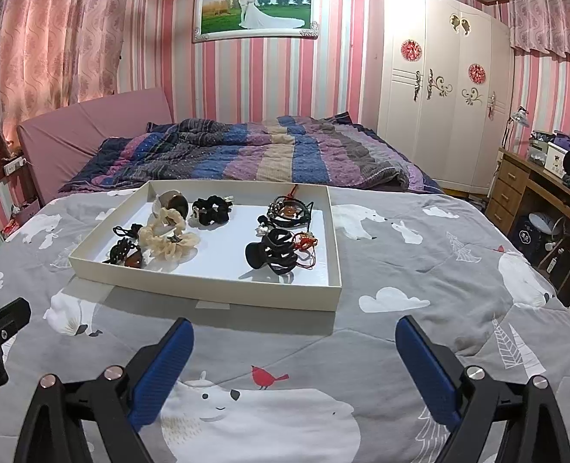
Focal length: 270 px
How much farther from the camera is pixel [128, 81] than pixel [328, 416]?
Answer: approximately 1.77 meters
How much farther from the camera is pixel [355, 75] than pixel [501, 197]?
Answer: approximately 0.71 meters
How much farther from the camera is pixel [153, 118] than pixel [508, 242]?
Answer: approximately 1.93 meters
